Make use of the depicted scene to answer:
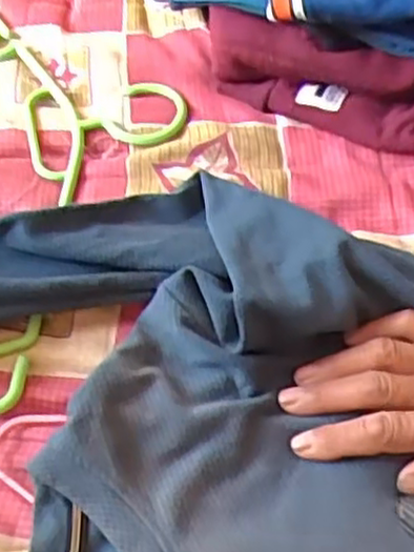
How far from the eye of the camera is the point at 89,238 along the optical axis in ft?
1.498

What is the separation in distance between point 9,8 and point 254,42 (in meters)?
0.205

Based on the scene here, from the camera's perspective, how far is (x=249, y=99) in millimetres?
544

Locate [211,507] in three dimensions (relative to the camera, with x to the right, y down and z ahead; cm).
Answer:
(0.2, 11.7, 38.7)

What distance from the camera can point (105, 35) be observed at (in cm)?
58.3

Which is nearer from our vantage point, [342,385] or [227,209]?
[342,385]

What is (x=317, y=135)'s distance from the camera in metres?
0.532

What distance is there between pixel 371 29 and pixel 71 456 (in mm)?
318

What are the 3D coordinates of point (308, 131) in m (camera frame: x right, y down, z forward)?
(0.070, -0.099, 0.534)

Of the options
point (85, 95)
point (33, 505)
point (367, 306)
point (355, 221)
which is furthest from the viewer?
point (85, 95)

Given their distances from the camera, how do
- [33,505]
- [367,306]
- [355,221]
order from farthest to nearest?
1. [355,221]
2. [367,306]
3. [33,505]

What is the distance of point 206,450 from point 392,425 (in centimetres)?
9.7

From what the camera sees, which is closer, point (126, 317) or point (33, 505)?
point (33, 505)

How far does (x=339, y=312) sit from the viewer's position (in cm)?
42.2

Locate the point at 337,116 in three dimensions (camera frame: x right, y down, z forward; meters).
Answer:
(0.090, -0.109, 0.530)

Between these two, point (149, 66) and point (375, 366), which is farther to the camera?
point (149, 66)

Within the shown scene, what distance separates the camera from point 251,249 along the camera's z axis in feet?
1.442

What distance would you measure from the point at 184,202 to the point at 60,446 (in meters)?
0.172

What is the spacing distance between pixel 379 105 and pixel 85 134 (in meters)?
0.200

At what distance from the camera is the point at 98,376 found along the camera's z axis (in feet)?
1.331

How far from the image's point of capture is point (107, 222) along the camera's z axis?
0.468m

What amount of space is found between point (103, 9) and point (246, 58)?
0.463 feet

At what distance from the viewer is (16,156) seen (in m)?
0.537
